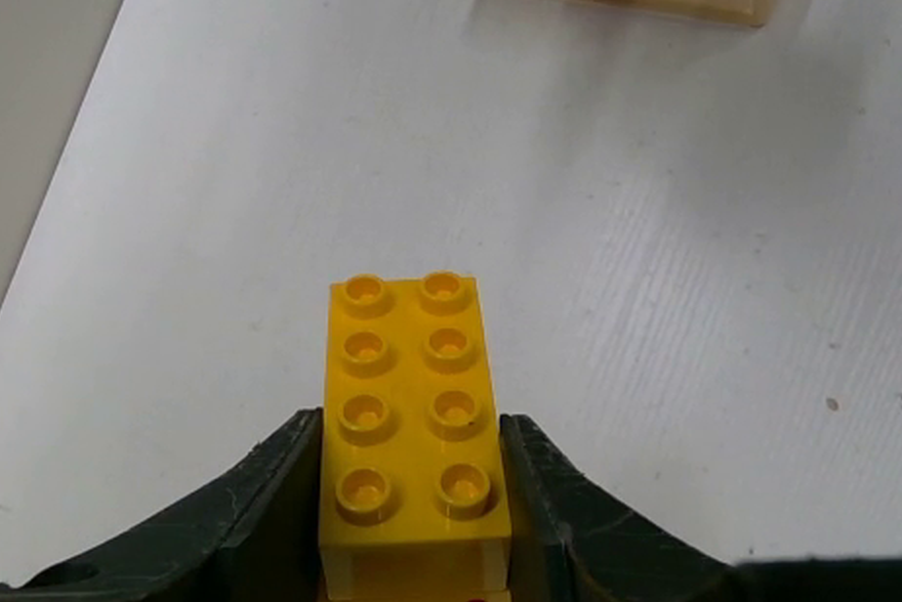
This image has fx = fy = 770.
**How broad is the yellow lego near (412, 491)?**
3.1 centimetres.

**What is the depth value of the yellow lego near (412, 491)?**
12.8 centimetres.

